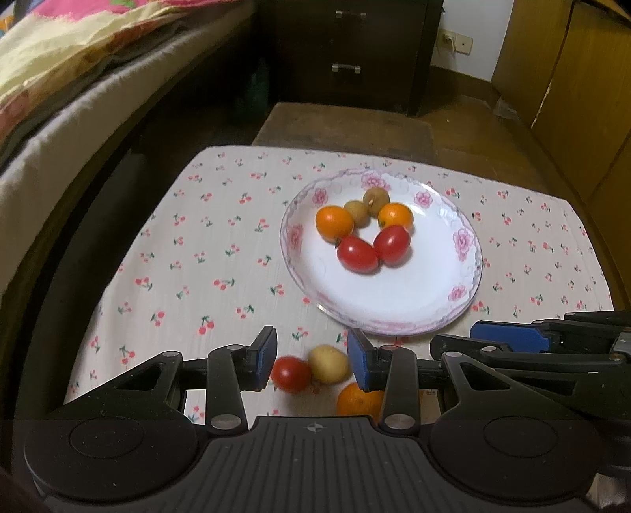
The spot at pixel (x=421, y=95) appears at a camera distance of 0.878 meters.
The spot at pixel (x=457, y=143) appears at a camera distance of 0.880 meters.
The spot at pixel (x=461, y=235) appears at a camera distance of 0.268 meters.
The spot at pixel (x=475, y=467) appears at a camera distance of 0.042 meters.
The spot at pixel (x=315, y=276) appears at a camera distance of 0.253 meters.
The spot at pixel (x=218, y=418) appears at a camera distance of 0.063 meters.
